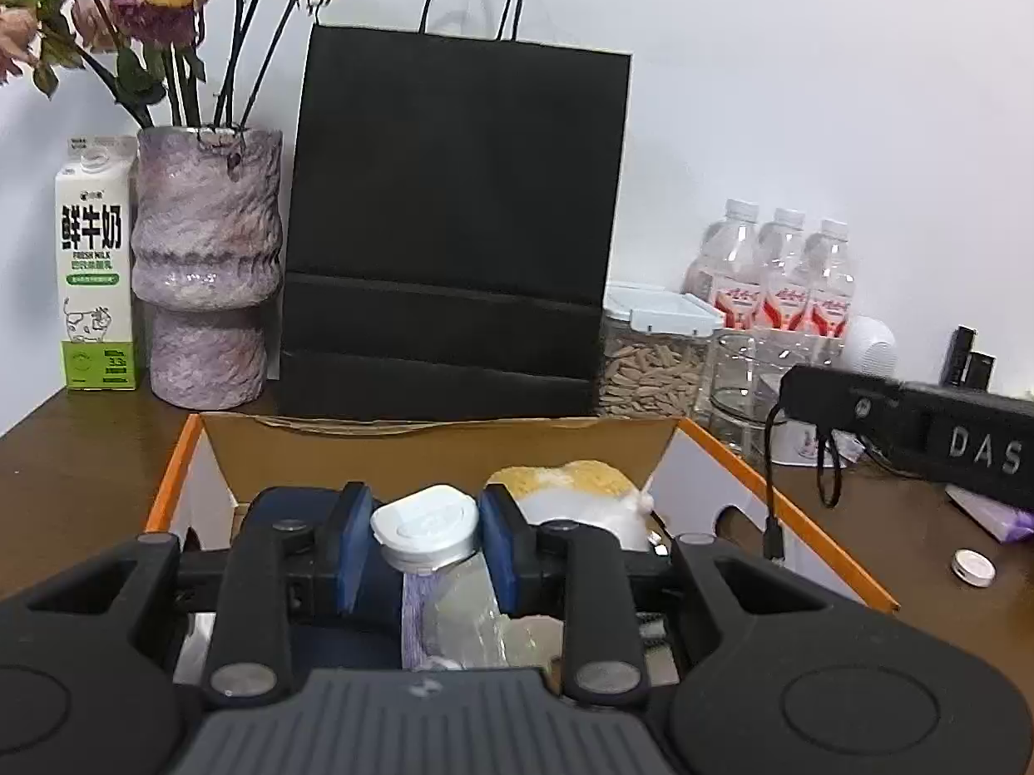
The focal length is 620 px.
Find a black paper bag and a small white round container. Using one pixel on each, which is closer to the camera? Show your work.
Black paper bag: pixel (450, 222), depth ≈ 47.0 cm
Small white round container: pixel (423, 524), depth ≈ 13.3 cm
Comparison: 13.3 < 47.0
Closer to the camera: small white round container
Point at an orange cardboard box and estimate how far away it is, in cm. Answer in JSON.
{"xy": [790, 521], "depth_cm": 29.1}
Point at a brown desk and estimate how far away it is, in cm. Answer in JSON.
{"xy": [42, 479], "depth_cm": 37.7}
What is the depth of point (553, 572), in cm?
9.9
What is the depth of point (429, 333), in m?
0.493
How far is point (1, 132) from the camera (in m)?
0.545
